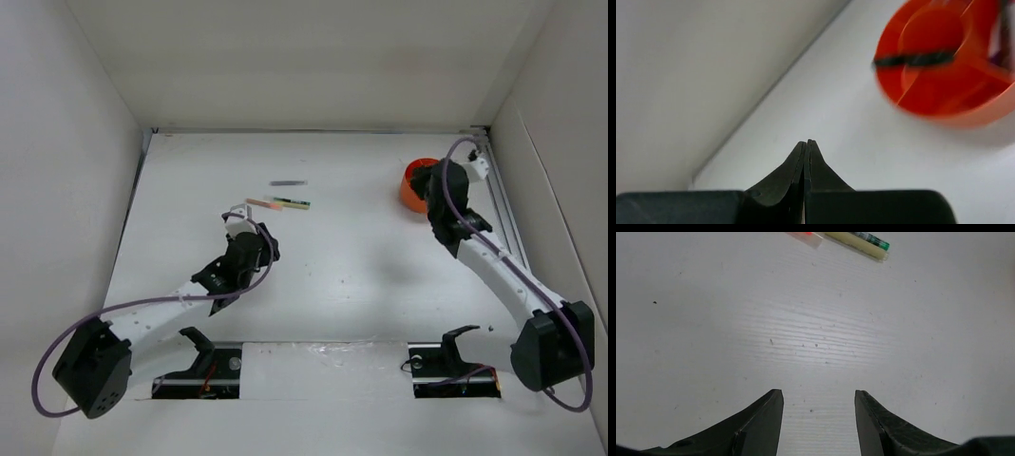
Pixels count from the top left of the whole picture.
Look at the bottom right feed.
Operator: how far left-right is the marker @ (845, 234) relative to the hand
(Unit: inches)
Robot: Probably 1 inch right.
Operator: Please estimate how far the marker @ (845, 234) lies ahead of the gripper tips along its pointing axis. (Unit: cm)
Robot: 20 centimetres in the pointing direction.
